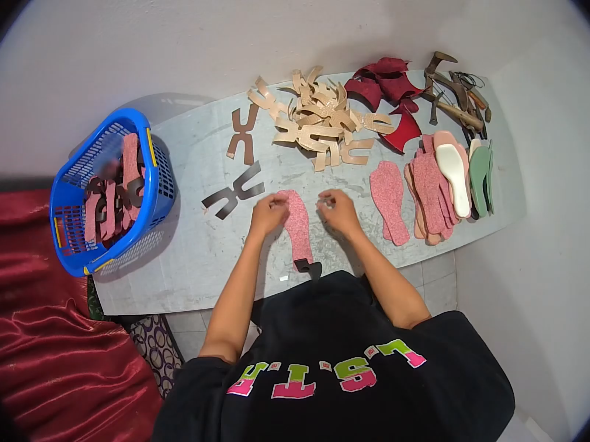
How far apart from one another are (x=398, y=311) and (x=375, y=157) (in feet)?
1.51

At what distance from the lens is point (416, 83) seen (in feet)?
2.08

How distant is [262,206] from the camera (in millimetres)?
547

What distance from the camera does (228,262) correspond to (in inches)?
26.58

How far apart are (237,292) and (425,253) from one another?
1.867ft

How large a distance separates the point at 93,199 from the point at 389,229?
984 millimetres

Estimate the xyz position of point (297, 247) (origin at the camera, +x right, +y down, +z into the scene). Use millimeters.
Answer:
(6, 76, 658)

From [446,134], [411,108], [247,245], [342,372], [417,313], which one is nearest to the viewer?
[342,372]

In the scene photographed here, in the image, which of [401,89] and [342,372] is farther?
[401,89]

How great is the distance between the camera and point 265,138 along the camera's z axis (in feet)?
2.16

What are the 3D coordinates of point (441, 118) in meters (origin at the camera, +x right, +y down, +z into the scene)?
(0.513, -0.364, 0.620)

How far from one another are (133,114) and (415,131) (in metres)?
0.86

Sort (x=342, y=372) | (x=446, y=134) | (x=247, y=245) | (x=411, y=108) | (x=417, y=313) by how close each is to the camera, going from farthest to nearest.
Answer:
(x=411, y=108), (x=446, y=134), (x=247, y=245), (x=417, y=313), (x=342, y=372)

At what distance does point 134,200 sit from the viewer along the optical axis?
1.609ft

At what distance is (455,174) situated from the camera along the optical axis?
547mm

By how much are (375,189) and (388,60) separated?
41.5 cm

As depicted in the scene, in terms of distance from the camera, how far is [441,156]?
1.816 feet

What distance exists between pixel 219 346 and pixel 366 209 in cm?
53.0

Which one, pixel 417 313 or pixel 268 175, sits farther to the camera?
pixel 268 175

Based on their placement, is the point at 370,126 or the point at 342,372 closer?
the point at 342,372

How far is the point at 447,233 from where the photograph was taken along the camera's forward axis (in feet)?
1.96

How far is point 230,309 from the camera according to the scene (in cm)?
40.9

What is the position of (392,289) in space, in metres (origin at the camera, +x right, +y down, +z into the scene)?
(0.193, 0.136, 0.407)
